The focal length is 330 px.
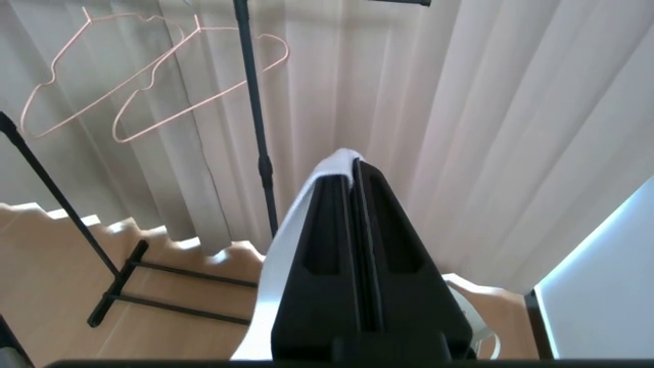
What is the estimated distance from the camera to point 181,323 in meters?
1.34

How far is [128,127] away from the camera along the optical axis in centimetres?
112.9

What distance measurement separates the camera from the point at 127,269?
146.4 cm

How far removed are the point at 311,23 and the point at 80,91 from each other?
0.82 m

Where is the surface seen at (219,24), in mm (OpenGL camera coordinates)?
(-263, 401, -823)

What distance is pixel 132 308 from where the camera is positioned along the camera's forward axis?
1374 mm

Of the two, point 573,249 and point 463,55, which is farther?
point 573,249

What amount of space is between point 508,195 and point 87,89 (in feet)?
4.61

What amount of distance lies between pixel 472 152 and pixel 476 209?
256 millimetres

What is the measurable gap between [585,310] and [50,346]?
1.94 metres

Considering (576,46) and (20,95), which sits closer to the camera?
(576,46)

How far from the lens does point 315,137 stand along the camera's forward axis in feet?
3.44

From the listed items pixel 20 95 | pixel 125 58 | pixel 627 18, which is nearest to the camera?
pixel 627 18

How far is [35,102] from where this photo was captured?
45.65 inches

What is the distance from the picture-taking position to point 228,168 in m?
1.25

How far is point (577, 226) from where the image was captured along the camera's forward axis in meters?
1.09

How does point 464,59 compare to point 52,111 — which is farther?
point 52,111

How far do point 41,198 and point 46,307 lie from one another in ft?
1.83

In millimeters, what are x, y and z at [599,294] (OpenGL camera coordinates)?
(869, -349, -1036)

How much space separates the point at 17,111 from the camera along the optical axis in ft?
3.88

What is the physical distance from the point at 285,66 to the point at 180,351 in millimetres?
1121

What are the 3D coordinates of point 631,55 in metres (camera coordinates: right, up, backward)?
(0.665, 0.280, -0.712)

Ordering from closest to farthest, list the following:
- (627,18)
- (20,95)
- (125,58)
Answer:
(627,18) → (125,58) → (20,95)
